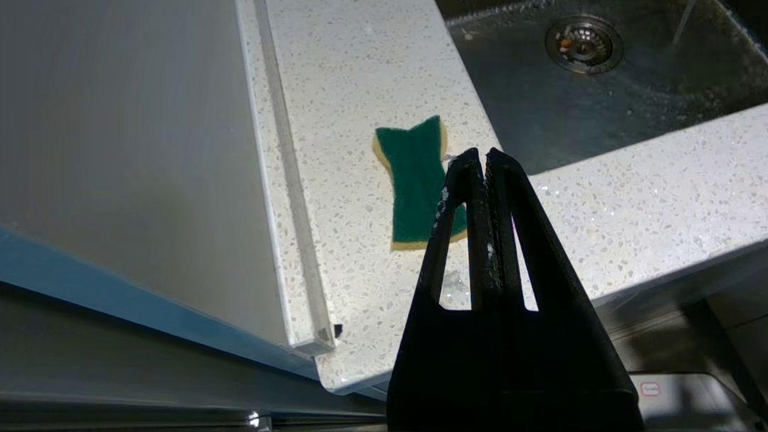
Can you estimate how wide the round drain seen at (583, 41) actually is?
117 mm
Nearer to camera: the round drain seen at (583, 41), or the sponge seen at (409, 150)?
The sponge
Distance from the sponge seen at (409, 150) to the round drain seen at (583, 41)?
475 mm
